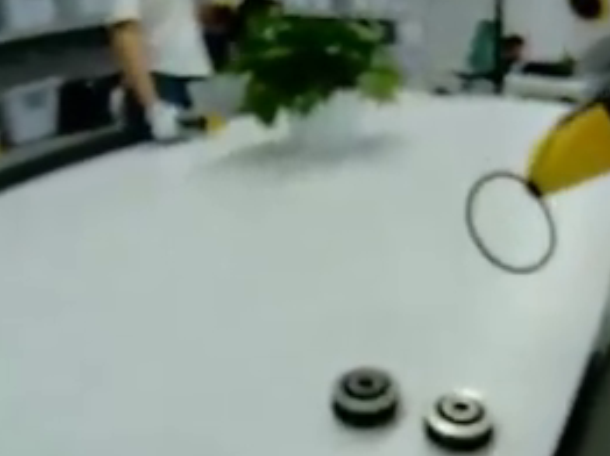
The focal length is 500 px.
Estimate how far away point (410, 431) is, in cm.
29.9
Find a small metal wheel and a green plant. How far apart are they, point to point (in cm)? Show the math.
Small metal wheel: at (366, 396), depth: about 30.3 cm
Green plant: at (299, 59), depth: about 84.5 cm
Offset in the image plane: about 50.5 cm
Depth offset = 84.5 - 30.3 = 54.2 cm
Distance = sqrt(offset in the image plane^2 + depth offset^2) = sqrt(50.5^2 + 54.2^2) = 74.1 cm
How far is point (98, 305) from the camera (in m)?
0.447
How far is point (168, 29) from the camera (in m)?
1.294
